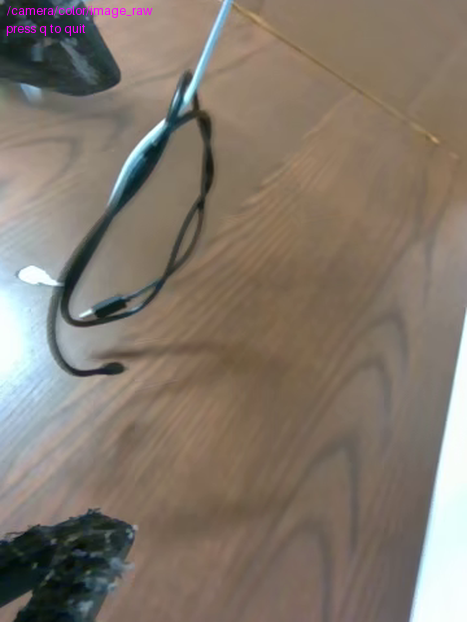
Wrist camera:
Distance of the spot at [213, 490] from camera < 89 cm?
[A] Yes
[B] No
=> A
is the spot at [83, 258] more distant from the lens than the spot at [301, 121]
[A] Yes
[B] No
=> B
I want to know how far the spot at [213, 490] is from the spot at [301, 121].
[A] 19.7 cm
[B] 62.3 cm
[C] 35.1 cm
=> B
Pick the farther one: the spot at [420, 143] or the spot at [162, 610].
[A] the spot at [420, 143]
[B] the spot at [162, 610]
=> A
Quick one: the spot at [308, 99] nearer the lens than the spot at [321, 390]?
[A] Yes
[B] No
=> B
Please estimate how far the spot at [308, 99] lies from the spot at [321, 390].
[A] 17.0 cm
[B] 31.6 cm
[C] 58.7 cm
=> C
